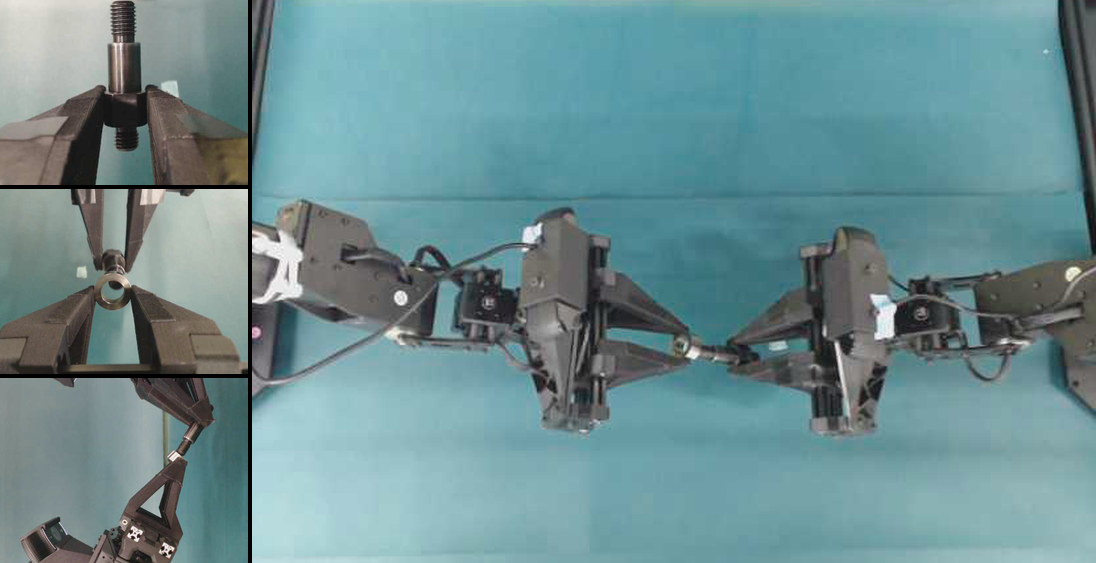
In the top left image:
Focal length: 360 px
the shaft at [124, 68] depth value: 15.9 cm
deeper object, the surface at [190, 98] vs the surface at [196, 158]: the surface at [190, 98]
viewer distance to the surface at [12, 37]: 27.5 cm
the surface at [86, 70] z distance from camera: 26.1 cm
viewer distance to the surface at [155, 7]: 28.1 cm
